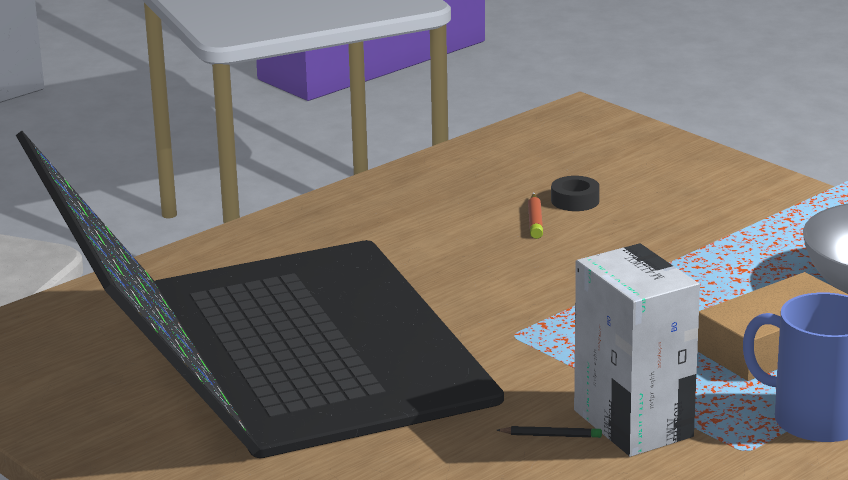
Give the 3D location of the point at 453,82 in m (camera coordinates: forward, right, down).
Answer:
(4.431, 0.062, -0.331)

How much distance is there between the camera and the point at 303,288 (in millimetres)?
2123

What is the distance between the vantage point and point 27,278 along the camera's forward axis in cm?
262.3

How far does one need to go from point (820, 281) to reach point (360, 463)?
1.666ft

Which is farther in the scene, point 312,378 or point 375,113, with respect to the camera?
point 375,113

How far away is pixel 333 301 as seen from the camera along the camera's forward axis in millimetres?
2097

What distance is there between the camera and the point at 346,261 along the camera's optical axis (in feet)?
7.142

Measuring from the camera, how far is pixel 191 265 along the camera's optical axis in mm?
2204

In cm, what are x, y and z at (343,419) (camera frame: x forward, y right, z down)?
(189.0, -7.2, 16.1)

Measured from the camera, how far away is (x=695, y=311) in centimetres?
181.5

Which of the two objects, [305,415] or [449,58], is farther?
[449,58]

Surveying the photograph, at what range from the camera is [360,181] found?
7.830 ft

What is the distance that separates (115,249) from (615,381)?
1.639ft

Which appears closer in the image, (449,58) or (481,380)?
(481,380)

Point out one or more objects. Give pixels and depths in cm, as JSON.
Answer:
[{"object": "box", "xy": [636, 348], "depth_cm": 179.9}]

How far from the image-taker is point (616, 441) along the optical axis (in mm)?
1859

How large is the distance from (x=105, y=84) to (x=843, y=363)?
2869 mm

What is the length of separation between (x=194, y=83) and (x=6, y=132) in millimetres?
432
